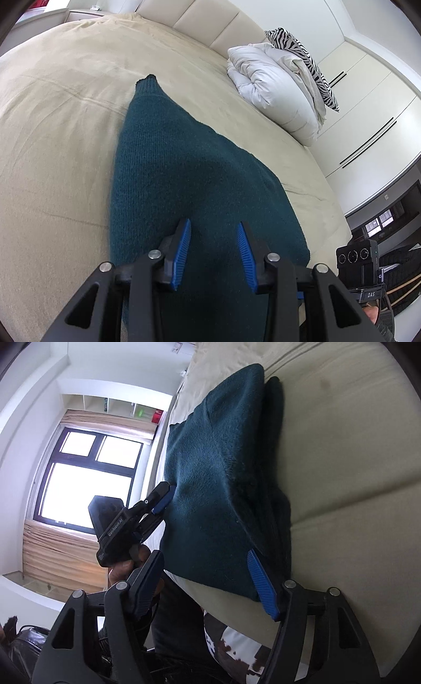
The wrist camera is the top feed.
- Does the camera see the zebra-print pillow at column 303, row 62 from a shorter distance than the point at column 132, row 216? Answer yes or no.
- No
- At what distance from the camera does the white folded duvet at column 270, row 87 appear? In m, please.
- The camera is 0.624 m from the white folded duvet at column 270, row 87.
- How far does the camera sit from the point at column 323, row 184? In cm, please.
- Around 84.3 cm.
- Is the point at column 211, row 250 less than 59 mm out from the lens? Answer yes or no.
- No
